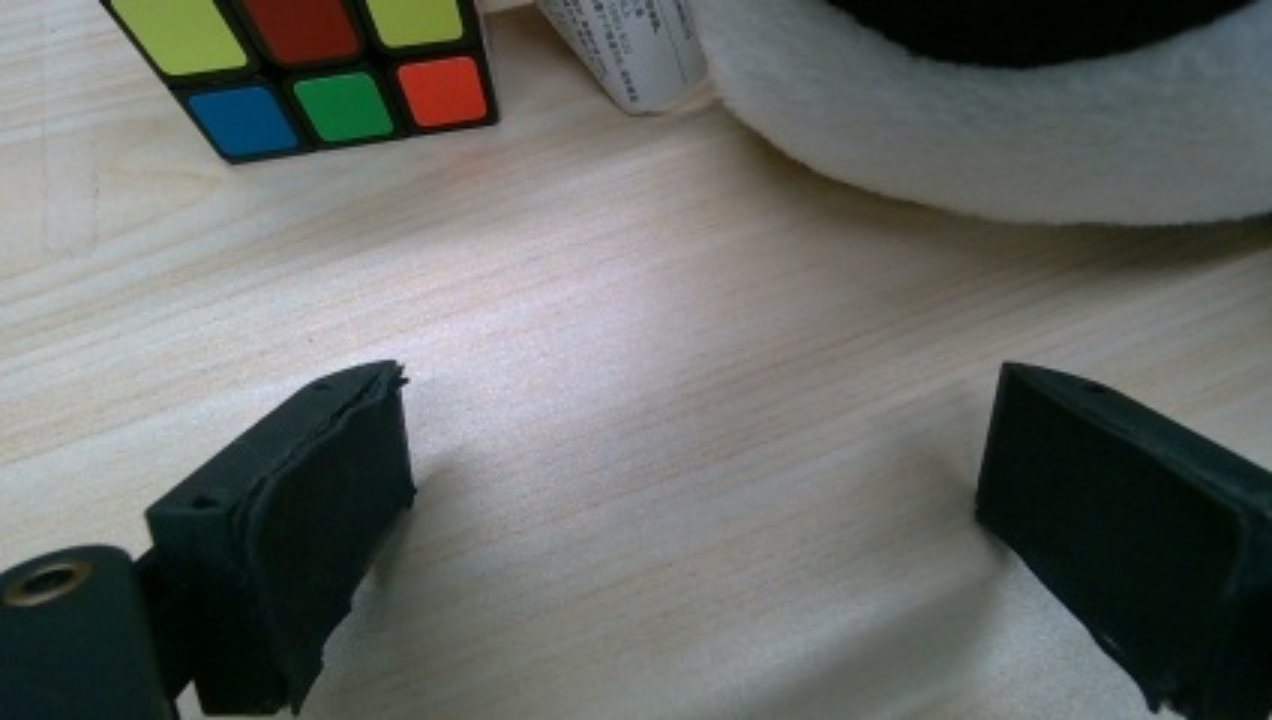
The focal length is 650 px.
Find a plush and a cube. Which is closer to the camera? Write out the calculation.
Plush: pixel (1021, 136), depth ≈ 7.7 cm
Cube: pixel (322, 70), depth ≈ 11.5 cm
Comparison: 7.7 < 11.5
Closer: plush
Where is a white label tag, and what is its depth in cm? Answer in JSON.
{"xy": [625, 52], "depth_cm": 12.3}
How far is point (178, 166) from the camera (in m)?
0.131
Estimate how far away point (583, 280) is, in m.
0.118
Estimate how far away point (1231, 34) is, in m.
0.061
